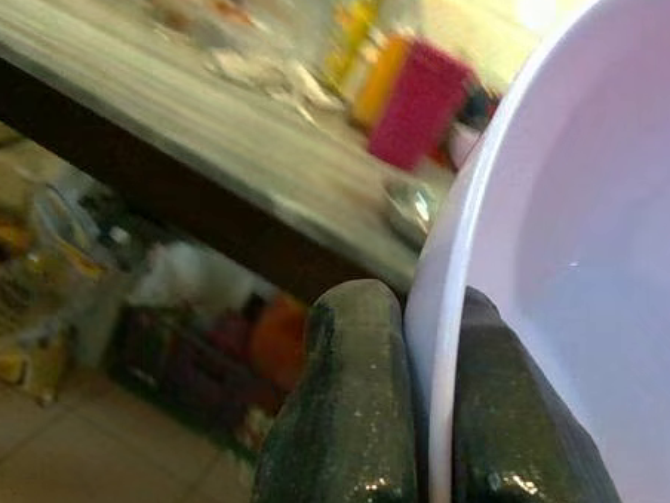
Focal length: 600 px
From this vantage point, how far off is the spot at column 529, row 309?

125 millimetres.

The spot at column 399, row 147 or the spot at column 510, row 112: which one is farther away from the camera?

The spot at column 399, row 147.

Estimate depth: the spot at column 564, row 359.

127 millimetres.

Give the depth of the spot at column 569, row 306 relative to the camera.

128 millimetres.

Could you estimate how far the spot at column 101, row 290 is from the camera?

1058 millimetres.

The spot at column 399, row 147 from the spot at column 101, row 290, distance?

589 millimetres.

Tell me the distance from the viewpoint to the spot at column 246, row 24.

997 millimetres.

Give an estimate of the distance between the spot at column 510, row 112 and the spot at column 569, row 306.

67 millimetres.

